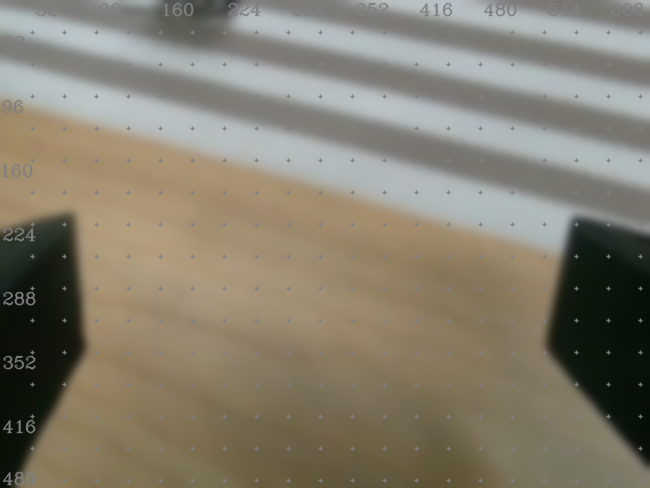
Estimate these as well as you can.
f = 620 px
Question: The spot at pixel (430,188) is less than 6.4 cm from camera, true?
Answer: No.

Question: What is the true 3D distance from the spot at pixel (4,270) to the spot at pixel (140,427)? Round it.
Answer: Roughly 7 cm.

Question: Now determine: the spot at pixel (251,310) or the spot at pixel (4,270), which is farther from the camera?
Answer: The spot at pixel (251,310).

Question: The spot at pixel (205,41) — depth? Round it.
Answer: Roughly 19 cm.

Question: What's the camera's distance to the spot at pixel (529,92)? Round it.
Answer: Roughly 17 cm.

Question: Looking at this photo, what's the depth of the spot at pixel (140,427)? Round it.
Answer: Roughly 13 cm.

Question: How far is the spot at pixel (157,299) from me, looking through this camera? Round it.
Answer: Roughly 14 cm.

